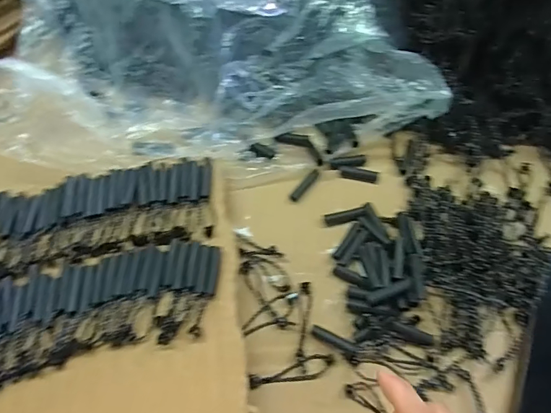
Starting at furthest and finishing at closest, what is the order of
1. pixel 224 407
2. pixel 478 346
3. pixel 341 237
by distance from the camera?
pixel 341 237, pixel 478 346, pixel 224 407

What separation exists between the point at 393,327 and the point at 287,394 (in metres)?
0.097

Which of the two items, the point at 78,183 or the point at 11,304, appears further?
the point at 78,183

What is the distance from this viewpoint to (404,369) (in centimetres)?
32.9

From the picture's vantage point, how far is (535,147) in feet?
1.317

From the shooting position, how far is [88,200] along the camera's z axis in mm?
372

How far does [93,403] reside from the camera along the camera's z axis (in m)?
0.316

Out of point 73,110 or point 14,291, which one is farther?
point 73,110

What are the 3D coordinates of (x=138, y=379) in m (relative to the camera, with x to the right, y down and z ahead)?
(-0.097, 0.123, 0.319)

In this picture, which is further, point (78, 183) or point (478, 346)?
point (78, 183)

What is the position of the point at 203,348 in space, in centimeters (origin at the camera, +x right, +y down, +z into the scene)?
(-5.1, 10.3, 31.8)

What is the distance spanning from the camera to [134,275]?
342mm

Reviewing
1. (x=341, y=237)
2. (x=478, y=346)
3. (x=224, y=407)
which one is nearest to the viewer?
(x=224, y=407)

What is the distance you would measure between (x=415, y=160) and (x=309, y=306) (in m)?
0.171

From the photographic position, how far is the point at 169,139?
1.351 feet

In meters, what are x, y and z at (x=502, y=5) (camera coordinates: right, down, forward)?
(0.214, -0.189, 0.376)

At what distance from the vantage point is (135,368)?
321mm

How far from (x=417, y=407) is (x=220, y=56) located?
12.14 inches

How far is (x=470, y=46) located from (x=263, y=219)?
0.254m

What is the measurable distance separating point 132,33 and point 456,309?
36.6 cm

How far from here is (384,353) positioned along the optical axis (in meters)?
0.333

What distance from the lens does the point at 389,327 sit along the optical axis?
1.093ft

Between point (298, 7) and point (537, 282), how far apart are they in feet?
1.045
